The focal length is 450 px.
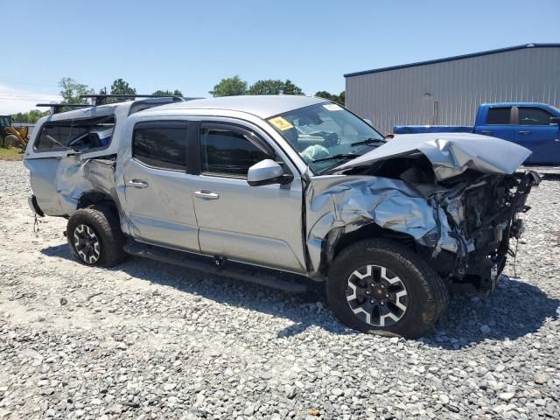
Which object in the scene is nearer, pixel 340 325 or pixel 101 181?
pixel 340 325

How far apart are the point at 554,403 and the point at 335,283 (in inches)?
63.8

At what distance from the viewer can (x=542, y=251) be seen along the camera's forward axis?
538 cm

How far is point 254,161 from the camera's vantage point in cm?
398

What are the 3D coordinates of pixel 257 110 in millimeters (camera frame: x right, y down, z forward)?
(-209, -931, 4172)

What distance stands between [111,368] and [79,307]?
1.38 meters

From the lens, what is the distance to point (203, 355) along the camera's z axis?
3.42 meters

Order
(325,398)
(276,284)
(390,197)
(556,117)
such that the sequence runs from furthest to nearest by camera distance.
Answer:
(556,117) > (276,284) > (390,197) > (325,398)

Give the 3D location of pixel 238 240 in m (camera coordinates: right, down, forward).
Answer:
(-0.39, 0.28, 4.15)

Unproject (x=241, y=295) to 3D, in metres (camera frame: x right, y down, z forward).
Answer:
(-0.39, 0.87, 4.54)

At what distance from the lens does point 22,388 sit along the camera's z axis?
3131 mm

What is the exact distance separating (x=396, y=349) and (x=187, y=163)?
2.56 metres

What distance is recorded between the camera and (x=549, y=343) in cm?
329

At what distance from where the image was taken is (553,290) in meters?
4.24

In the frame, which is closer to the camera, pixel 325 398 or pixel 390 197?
pixel 325 398

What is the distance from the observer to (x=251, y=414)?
2.73m

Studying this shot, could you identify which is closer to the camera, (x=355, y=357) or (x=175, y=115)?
(x=355, y=357)

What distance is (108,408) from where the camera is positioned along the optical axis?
287cm

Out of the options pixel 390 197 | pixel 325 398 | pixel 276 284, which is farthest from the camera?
pixel 276 284

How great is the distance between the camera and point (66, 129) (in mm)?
5914

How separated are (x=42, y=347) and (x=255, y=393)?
1.95m

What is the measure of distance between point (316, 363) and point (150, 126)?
3018 millimetres

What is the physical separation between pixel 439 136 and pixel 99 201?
412 centimetres
